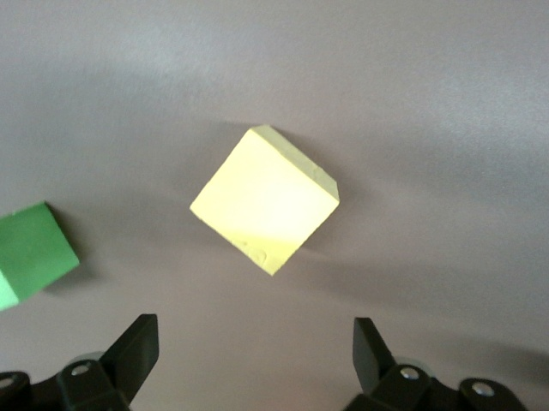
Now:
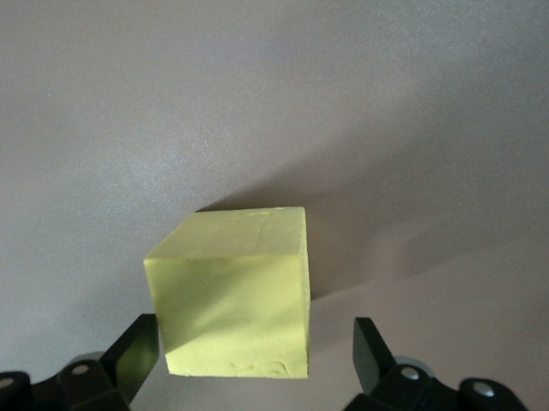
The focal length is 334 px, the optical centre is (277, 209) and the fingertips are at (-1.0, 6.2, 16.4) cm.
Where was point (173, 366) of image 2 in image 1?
[195, 206]
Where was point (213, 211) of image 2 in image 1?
[278, 132]
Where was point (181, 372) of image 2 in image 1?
[197, 213]
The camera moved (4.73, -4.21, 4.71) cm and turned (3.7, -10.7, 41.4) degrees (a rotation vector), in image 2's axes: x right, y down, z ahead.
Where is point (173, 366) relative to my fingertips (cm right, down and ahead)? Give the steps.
Match in image 1: (195, 206)
Lens distortion: small
Without the rotation = (195, 206) rotated by (-3.7, 10.7, -41.4) degrees = (279, 258)
Parallax in y = 258 - 366 = -108 px
Pixels from centre = 258 - 209 = 49 px
Depth = (focal length * move down - pixels from centre * move ahead) / parallax = (334 * (-4.21) - 49 * 4.71) / (-108) = (-1406.14 - 230.79) / (-108) = -1636.93 / (-108) = 15.2 cm
Right of the camera = (x - centre x) * depth / focal length = (173 - 277) * 15.2 / 334 = -4.7 cm
Down from the camera = (y - centre y) * depth / focal length = (366 - 209) * 15.2 / 334 = 7.1 cm
Offset = (right, down, depth) - fingertips = (-4.7, 7.1, 15.2) - (-1.0, 6.2, 16.4) = (-3.7, 0.9, -1.2) cm
Between the fingers? maybe
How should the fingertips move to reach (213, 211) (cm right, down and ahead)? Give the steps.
Match in image 1: (278, 132)
Lens distortion: small
Without the rotation = (278, 132) rotated by (-3.7, 10.7, -41.4) degrees = (292, 149)
Parallax in x = 292 - 213 = 79 px
Pixels from centre = 292 - 277 = 15 px
Depth = (focal length * move right - pixels from centre * move ahead) / parallax = (334 * 4.73 - 15 * 4.71) / 79 = (1579.82 - 70.65) / 79 = 1509.17 / 79 = 19.1 cm
Right of the camera = (x - centre x) * depth / focal length = (213 - 277) * 19.1 / 334 = -3.7 cm
Down from the camera = (y - centre y) * depth / focal length = (211 - 209) * 19.1 / 334 = 0.1 cm
Offset = (right, down, depth) - fingertips = (-3.7, 0.1, 19.1) - (-1.0, 6.2, 16.4) = (-2.7, -6.1, 2.7) cm
Between the fingers? no
